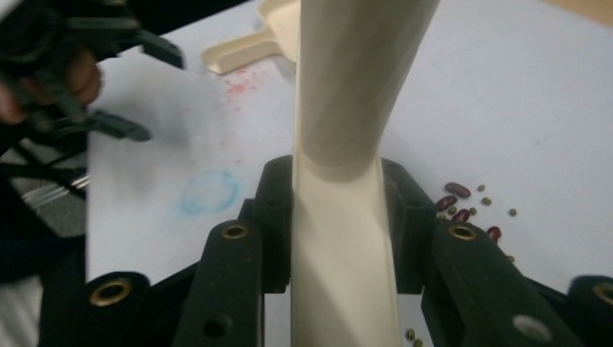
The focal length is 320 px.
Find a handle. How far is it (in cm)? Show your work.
Pixel: (229, 55)
Edges: (206, 64), (274, 40)
Span in pixels = sqrt((274 - 206)^2 + (64 - 40)^2) = 72 px
Actual span: about 8.2 cm
Distance = focal length * actual span / span in pixels = 320 * 8.2 / 72 = 36.4 cm
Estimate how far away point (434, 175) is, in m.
0.234
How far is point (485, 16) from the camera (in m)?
0.339
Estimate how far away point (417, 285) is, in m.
0.082
